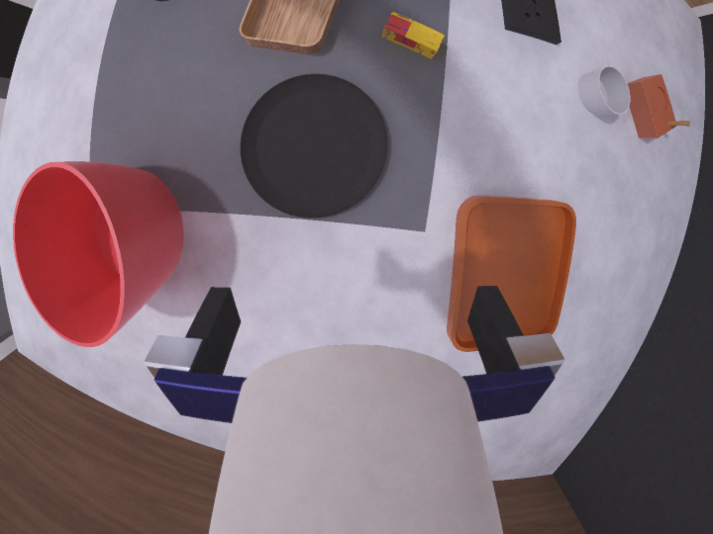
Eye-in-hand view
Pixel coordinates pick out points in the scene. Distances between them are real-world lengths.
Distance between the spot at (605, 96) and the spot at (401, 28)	0.276 m
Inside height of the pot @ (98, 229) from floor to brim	0.121 m
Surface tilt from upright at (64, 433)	0 deg
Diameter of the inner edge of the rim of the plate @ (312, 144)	0.139 m
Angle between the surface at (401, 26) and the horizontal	0 deg
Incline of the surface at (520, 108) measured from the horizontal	0 deg
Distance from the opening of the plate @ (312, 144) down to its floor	0.008 m
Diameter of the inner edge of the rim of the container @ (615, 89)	0.056 m
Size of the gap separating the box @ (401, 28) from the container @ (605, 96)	0.182 m
